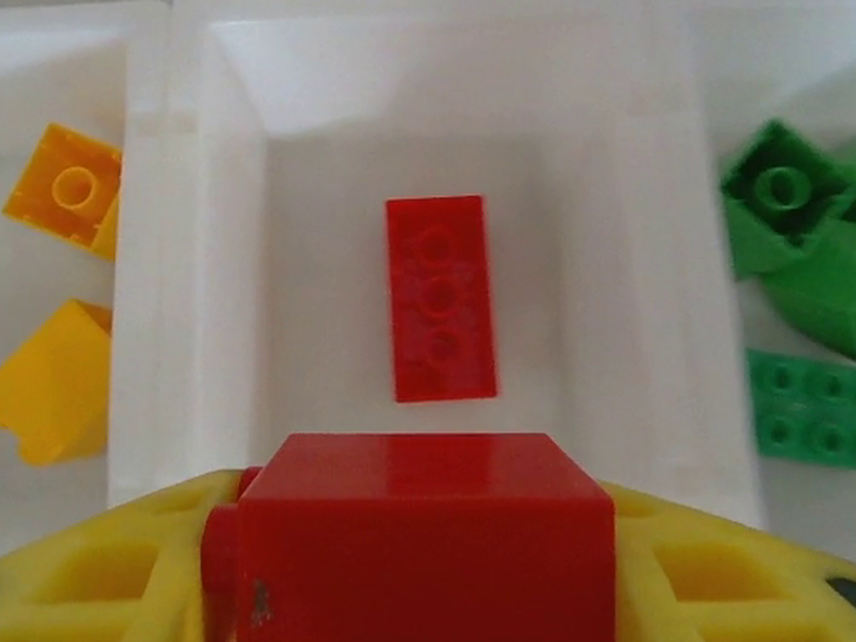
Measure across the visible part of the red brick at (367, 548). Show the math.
Physical span ≈ 4.3 cm
Opposite edges: (201, 548), (614, 548)
Apparent span = 614 - 201 = 413 px
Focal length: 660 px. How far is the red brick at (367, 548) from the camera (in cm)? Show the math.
Depth = focal length × physical span / apparent span = 660 × 4.3 / 413 = 6.9 cm
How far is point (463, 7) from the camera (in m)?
0.171
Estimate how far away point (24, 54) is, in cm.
17.7
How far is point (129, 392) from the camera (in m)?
0.147
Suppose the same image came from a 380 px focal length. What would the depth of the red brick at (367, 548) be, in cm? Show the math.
Depth = focal length × physical span / apparent span = 380 × 4.3 / 413 = 4.0 cm
